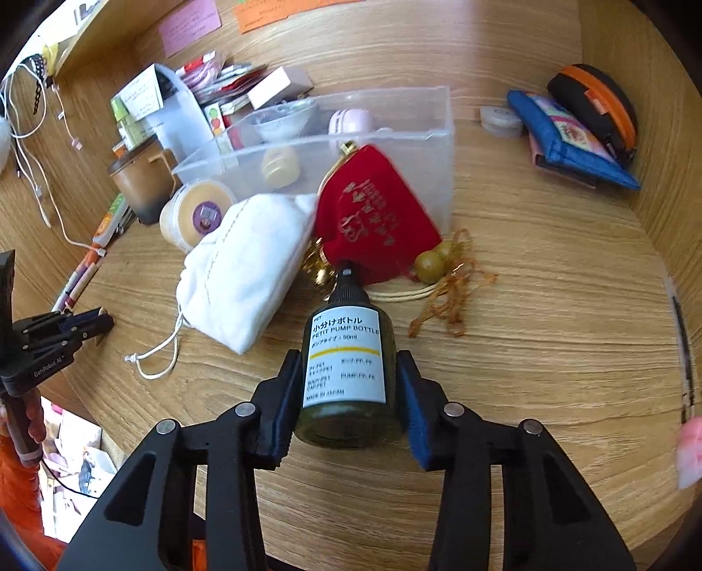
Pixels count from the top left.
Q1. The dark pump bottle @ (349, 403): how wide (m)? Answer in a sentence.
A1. The width across the dark pump bottle @ (349, 403) works out to 0.034m.

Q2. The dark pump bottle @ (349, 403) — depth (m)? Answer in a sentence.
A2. From the look of it, the dark pump bottle @ (349, 403) is 0.078m from the camera.

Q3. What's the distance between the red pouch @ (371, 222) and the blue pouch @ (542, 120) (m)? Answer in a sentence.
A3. The distance separating the red pouch @ (371, 222) and the blue pouch @ (542, 120) is roughly 0.234m.

